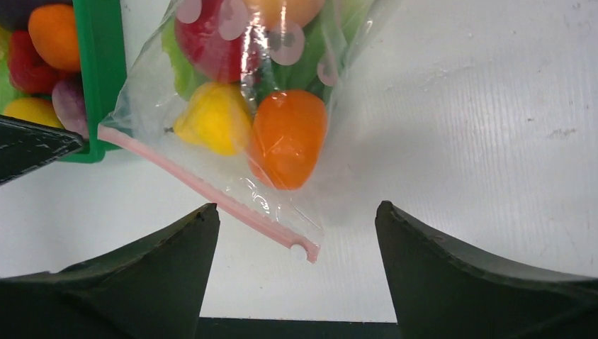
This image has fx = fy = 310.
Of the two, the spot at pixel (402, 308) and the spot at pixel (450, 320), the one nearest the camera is the spot at pixel (450, 320).
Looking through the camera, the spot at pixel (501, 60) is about 25cm away.
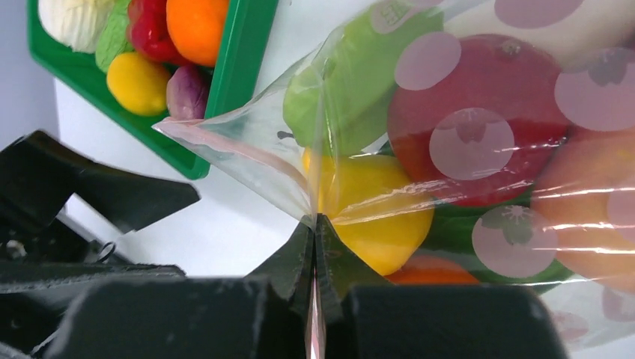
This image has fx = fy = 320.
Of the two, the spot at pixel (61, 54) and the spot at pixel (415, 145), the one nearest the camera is the spot at pixel (415, 145).
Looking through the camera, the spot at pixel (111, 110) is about 37cm away.
